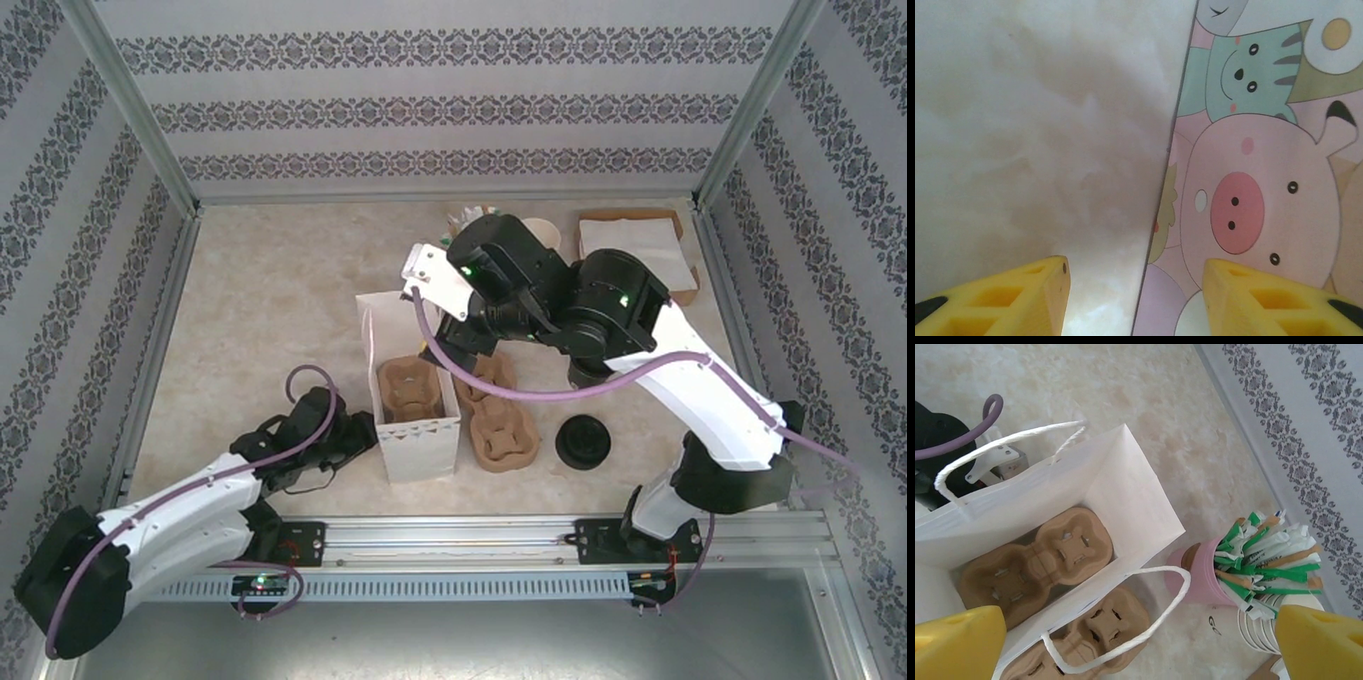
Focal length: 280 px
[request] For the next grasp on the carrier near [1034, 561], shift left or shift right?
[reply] left
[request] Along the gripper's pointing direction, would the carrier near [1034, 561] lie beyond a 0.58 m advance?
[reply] no
